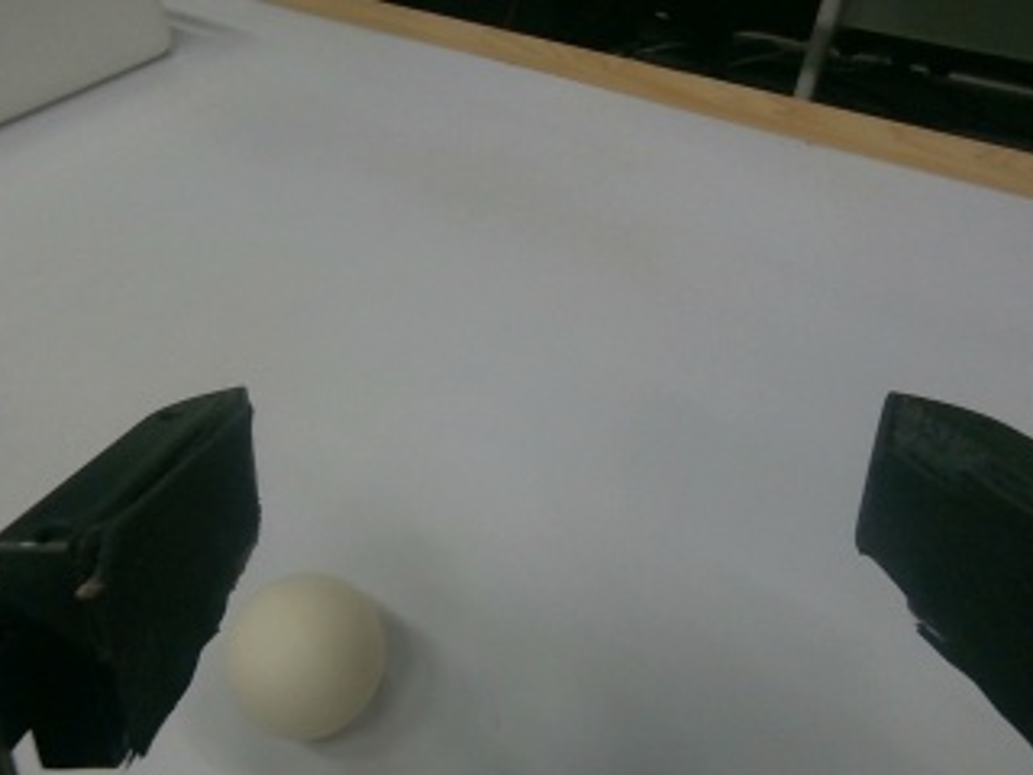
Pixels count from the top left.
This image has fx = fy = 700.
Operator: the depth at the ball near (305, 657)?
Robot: Around 168 mm.
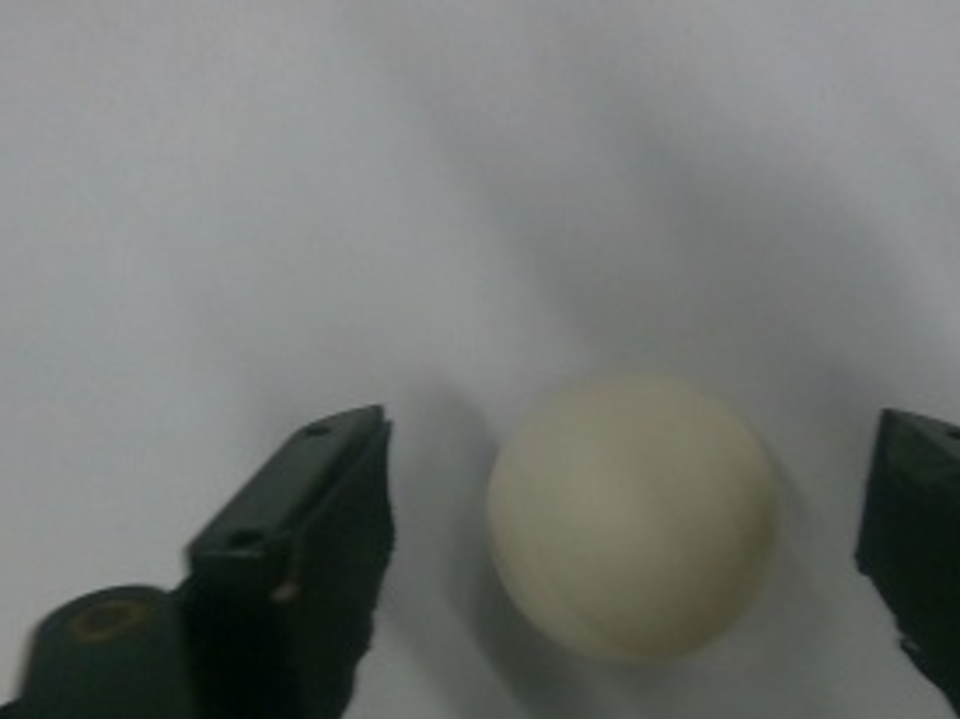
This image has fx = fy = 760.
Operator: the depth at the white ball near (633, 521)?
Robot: Around 96 mm.
